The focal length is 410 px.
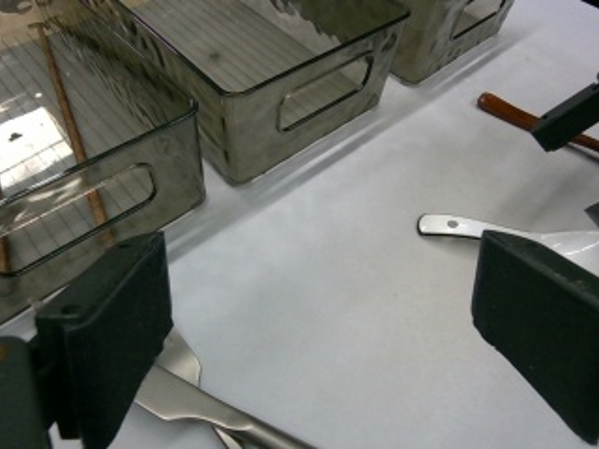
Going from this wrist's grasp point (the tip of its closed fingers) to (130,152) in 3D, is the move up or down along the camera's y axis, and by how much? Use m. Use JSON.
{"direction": "up", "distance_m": 0.040}

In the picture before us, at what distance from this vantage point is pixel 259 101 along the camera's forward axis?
0.22 metres

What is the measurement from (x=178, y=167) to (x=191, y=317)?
82 mm

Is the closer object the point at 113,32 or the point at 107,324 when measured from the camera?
the point at 107,324

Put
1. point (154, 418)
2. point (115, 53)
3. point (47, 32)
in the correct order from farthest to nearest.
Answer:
point (47, 32), point (115, 53), point (154, 418)

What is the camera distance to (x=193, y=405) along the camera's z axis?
0.19 metres

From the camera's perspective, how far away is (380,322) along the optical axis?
0.23 m

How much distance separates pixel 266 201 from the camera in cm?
26.7

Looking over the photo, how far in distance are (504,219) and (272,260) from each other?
0.16 metres

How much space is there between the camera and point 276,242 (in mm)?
251

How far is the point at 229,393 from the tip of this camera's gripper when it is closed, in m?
0.12

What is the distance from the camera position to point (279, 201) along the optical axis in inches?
10.56

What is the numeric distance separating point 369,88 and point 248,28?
0.15 meters

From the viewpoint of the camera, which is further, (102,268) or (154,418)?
(154,418)

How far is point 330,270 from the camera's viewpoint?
24.3 centimetres

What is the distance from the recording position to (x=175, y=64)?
23.0 cm

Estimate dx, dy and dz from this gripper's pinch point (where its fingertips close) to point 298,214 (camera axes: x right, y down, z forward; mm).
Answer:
(-8, -13, 151)

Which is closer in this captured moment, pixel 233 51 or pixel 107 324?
pixel 107 324

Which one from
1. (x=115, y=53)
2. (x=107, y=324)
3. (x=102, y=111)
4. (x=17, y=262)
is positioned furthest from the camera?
(x=102, y=111)

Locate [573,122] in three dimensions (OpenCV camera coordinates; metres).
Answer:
(0.164, -0.061, 0.245)

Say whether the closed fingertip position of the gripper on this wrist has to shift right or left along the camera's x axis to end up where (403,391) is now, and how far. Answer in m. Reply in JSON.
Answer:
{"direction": "right", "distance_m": 0.045}

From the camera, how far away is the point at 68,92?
1.000ft

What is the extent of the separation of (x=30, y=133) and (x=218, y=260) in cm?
16.9

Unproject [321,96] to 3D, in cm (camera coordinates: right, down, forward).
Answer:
(1.7, -10.4, 32.8)

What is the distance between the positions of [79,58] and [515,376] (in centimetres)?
38.3

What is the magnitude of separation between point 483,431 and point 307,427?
8.7 centimetres

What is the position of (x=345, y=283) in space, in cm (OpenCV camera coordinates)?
(2.7, 3.5, 23.9)
